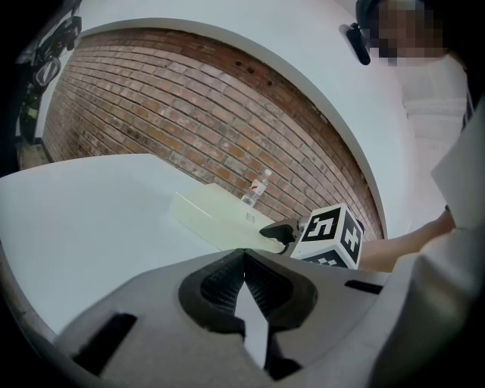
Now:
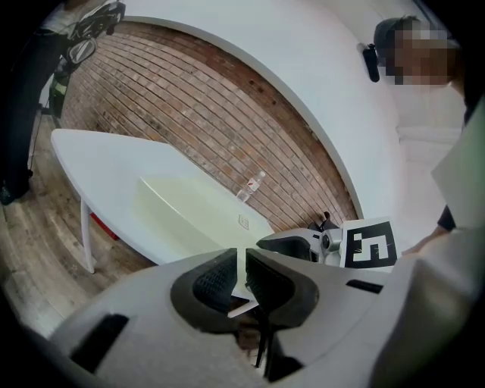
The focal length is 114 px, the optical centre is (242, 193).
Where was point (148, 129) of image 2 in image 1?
[126, 140]
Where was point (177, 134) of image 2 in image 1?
[158, 140]
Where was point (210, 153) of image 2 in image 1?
[199, 156]
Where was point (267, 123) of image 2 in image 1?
[265, 109]
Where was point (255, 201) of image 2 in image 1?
[263, 206]
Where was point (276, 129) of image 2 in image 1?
[278, 114]
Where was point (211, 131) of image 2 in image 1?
[197, 128]
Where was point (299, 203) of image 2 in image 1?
[314, 200]
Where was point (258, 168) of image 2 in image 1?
[261, 166]
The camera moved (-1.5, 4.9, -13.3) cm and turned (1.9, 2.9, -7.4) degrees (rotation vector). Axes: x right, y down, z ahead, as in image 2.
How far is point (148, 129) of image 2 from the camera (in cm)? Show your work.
Same point in image 1: (126, 140)
Lens distortion: too large to triangulate
Depth by eye ~ 53.5 cm
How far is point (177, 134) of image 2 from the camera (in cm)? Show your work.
Same point in image 1: (158, 140)
Lens distortion: too large to triangulate
Depth by eye ~ 58.0 cm
